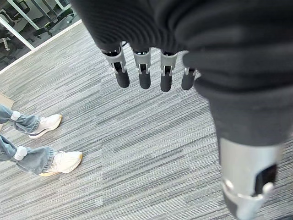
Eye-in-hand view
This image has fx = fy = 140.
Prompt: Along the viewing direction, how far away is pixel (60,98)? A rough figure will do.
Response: 0.97m

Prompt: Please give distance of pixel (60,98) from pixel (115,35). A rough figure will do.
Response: 1.07m

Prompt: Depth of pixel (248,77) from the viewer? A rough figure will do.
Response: 0.05m

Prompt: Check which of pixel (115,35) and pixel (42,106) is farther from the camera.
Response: Pixel (42,106)

